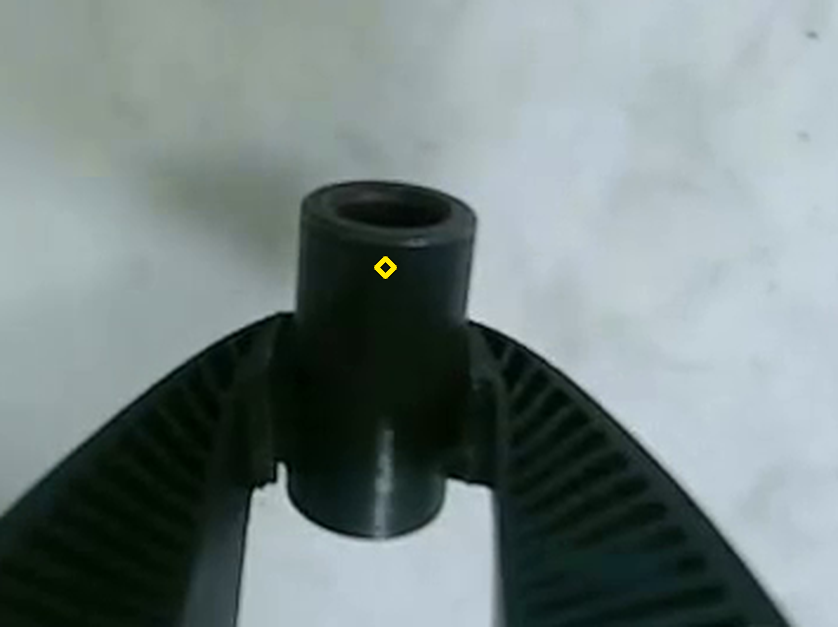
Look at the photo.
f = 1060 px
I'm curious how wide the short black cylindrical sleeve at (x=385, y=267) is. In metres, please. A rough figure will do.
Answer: about 0.02 metres
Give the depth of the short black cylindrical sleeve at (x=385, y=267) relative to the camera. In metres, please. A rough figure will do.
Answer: about 0.11 metres
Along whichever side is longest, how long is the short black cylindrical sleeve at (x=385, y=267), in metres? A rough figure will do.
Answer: about 0.04 metres
